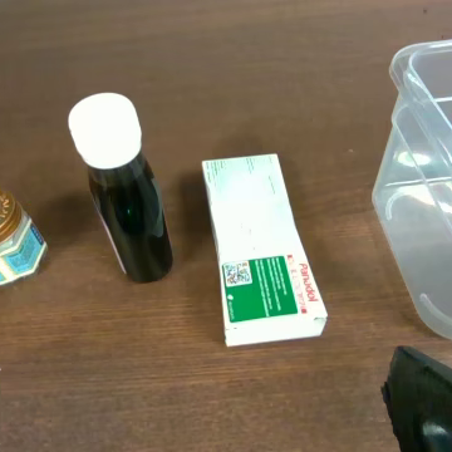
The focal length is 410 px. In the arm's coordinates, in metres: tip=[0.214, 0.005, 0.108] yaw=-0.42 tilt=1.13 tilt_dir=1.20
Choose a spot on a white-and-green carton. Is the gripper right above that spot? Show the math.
White-and-green carton: pixel (274, 308)
Where the gripper would land: below the image
Error right in the image ≈ 0.033 m
Error up in the image ≈ 0.062 m
Image right, in the arm's axes = (cos(yaw), sin(yaw)) = (cos(-0.42), sin(-0.42)) = (0.913, -0.408)
Image up, in the arm's axes = (-sin(yaw), cos(yaw)) = (0.408, 0.913)
Move = error right * image right + error up * image up = 0.033 * (0.913, -0.408) + 0.062 * (0.408, 0.913) = (0.055, 0.043) m
Goal = tip + move = (0.214, 0.005) + (0.055, 0.043) = (0.269, 0.048) m
Distance to move = sqrt(0.055^2 + 0.043^2) = 0.070 m
Lined up (within 0.02 m)? 0.070 >= 0.02, so no
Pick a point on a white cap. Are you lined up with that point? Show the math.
White cap: pixel (104, 119)
Where the gripper would land: below the image
Error right in the image ≈ -0.039 m
Error up in the image ≈ 0.112 m
Image right, in the arm's axes = (cos(yaw), sin(yaw)) = (cos(-0.42), sin(-0.42)) = (0.913, -0.408)
Image up, in the arm's axes = (-sin(yaw), cos(yaw)) = (0.408, 0.913)
Move = error right * image right + error up * image up = -0.039 * (0.913, -0.408) + 0.112 * (0.408, 0.913) = (0.010, 0.118) m
Goal = tip + move = (0.214, 0.005) + (0.010, 0.118) = (0.224, 0.123) m
Distance to move = sqrt(0.010^2 + 0.118^2) = 0.118 m
Lined up (within 0.02 m)? 0.118 >= 0.02, so no
